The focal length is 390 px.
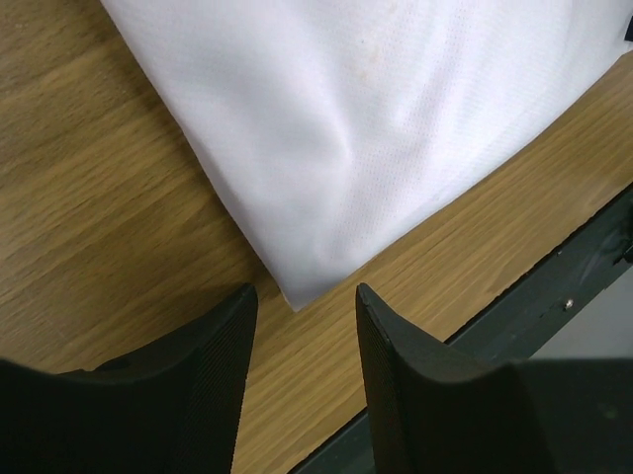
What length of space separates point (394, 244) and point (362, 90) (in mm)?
87

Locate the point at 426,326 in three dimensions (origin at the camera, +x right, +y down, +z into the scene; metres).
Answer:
(0.067, 0.052, 0.240)

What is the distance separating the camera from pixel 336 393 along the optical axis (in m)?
0.222

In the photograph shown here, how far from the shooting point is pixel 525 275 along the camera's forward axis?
28.7cm

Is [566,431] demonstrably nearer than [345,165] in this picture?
Yes

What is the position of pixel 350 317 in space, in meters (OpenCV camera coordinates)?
(0.016, 0.038, 0.194)

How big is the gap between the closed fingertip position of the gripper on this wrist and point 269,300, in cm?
1.9

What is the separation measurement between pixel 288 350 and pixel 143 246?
0.288 ft

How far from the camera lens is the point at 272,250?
130mm

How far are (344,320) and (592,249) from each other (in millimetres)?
262

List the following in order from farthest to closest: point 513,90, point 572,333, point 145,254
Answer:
point 572,333 → point 513,90 → point 145,254

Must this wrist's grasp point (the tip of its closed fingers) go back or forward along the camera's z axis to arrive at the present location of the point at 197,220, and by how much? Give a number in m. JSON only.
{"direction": "back", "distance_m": 0.023}

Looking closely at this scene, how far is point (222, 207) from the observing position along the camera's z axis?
12.9cm

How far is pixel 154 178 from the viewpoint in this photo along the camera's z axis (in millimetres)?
113

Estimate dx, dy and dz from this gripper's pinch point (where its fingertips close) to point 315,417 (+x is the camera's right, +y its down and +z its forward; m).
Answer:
(0.004, 0.082, 0.072)

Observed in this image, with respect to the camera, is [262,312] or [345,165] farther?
[262,312]

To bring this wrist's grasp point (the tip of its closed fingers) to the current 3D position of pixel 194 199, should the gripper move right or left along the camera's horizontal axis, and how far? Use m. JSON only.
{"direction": "left", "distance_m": 0.033}

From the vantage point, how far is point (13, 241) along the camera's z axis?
0.101m

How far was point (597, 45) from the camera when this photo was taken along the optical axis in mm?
170

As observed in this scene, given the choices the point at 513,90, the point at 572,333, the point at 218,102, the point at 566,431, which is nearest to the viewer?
the point at 566,431

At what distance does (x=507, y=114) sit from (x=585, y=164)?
0.141 m

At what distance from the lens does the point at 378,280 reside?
0.630 ft

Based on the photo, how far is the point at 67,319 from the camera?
11.9 cm

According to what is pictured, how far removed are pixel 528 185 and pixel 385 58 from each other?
0.505 feet

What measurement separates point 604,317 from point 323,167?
0.479 meters

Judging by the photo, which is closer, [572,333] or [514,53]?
[514,53]

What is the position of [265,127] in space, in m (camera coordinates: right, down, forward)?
(-0.015, -0.032, 0.107)
